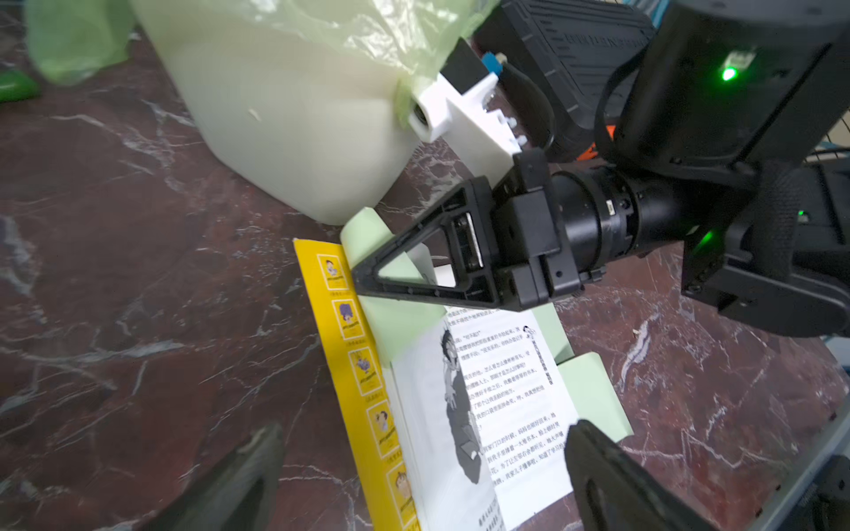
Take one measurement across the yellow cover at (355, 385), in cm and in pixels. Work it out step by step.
True size ≈ 2.4 cm
Opposite edges: (336, 391), (383, 378)
Size in pixels = √((383 − 336)² + (391 − 378)²) = 49 px
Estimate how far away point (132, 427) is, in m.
0.202
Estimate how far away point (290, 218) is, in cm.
29.2
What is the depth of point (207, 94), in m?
0.194
